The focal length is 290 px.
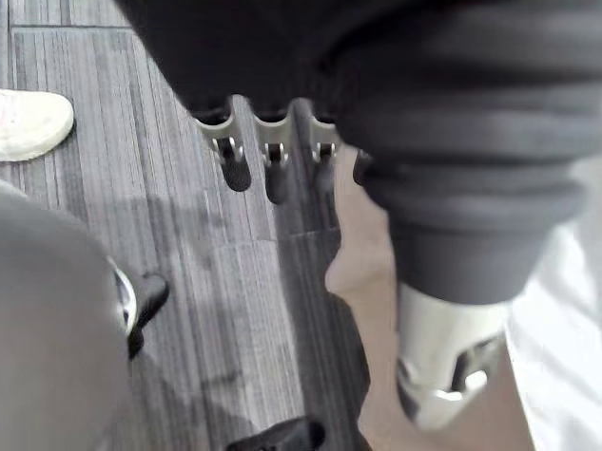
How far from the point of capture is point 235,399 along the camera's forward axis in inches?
20.56

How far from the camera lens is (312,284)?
22.92 inches

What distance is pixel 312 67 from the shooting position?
0.207 ft

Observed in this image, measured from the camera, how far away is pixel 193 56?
0.242 feet

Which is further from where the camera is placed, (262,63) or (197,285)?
(197,285)

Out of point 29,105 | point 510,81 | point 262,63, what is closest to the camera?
point 510,81

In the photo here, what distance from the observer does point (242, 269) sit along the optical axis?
0.555 metres

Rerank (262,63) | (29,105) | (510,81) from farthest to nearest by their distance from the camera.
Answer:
(29,105)
(262,63)
(510,81)

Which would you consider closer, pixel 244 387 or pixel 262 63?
pixel 262 63

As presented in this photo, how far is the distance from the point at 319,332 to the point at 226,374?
0.189 meters

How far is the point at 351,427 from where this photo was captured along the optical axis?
565 millimetres

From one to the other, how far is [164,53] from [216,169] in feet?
1.686

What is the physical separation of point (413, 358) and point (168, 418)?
0.579 metres

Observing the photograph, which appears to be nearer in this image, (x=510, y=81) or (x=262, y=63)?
(x=510, y=81)

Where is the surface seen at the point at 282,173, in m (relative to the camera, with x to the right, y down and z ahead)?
(-0.011, -0.032, 0.179)

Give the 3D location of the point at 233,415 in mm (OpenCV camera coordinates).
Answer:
(-123, 348, 518)

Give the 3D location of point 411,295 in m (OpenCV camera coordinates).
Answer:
(0.026, 0.016, 0.066)

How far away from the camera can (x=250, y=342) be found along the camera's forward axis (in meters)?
0.541

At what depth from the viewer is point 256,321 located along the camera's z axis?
1.799 ft

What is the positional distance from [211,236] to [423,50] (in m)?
0.541

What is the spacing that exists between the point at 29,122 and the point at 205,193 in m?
0.288

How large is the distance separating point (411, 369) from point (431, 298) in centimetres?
2.4

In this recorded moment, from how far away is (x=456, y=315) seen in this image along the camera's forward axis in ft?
0.200
